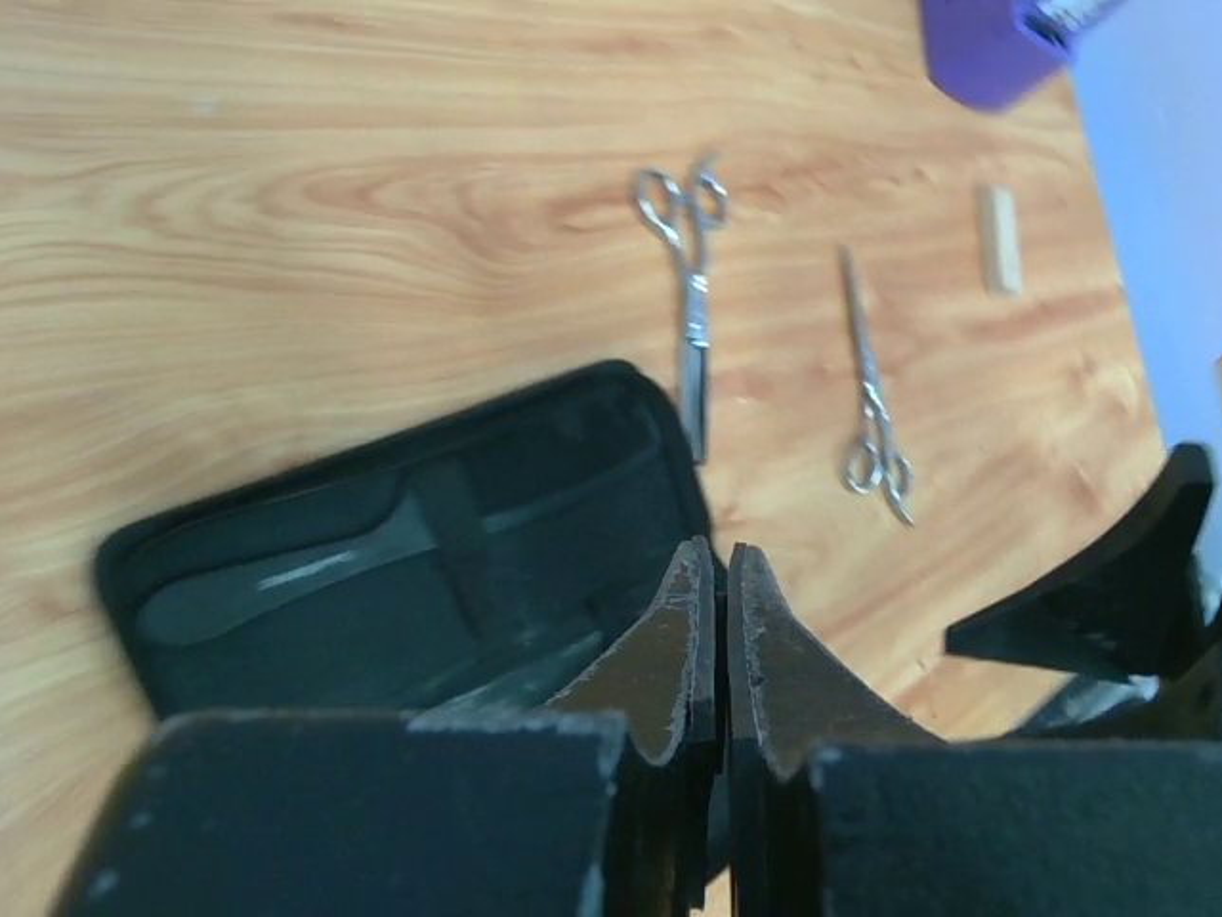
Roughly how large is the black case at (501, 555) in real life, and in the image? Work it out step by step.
True size ≈ 21.9 cm
Opposite edges: (142, 680), (698, 488)
Apparent size = √((698 - 142)² + (680 - 488)²) = 588 px
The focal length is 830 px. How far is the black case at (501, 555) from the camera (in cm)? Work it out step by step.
Distance from the camera = focal length · true size / apparent size = 830 · 21.9 / 588 = 30.9 cm
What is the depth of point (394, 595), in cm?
29.6
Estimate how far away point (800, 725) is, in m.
0.074
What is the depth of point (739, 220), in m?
0.441
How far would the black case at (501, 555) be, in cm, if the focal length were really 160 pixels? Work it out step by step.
Distance from the camera = focal length · true size / apparent size = 160 · 21.9 / 588 = 6.0 cm
